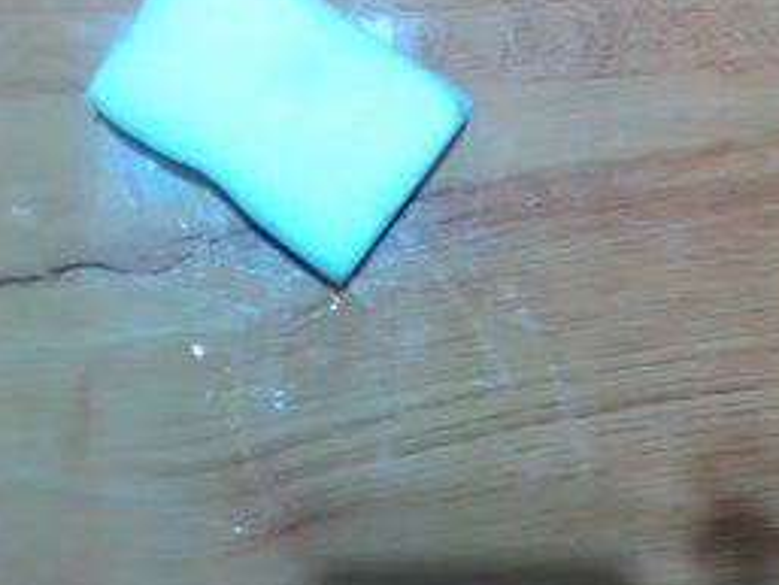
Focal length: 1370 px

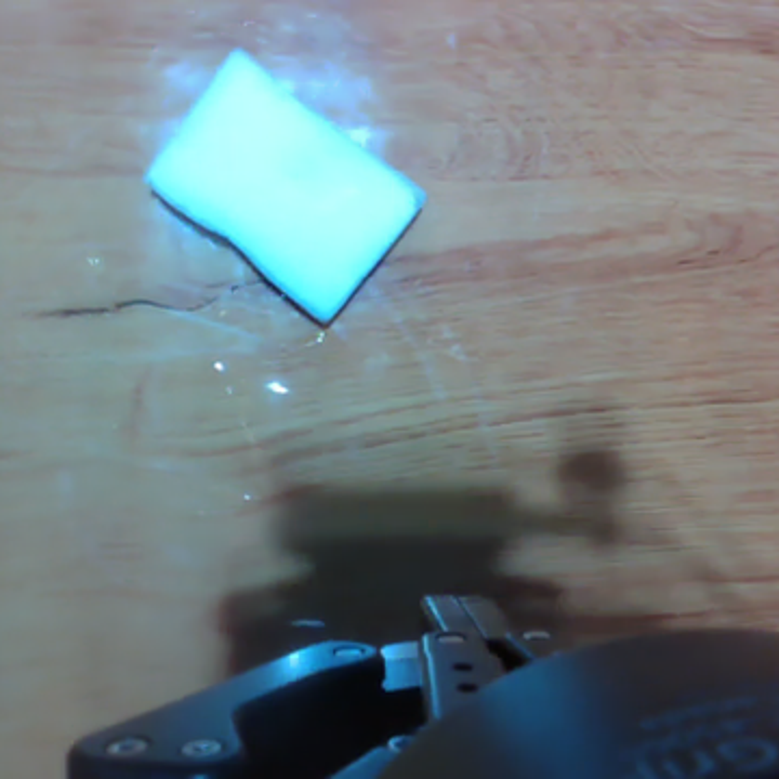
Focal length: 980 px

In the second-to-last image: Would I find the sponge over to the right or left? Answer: Left
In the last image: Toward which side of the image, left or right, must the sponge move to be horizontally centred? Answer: Right
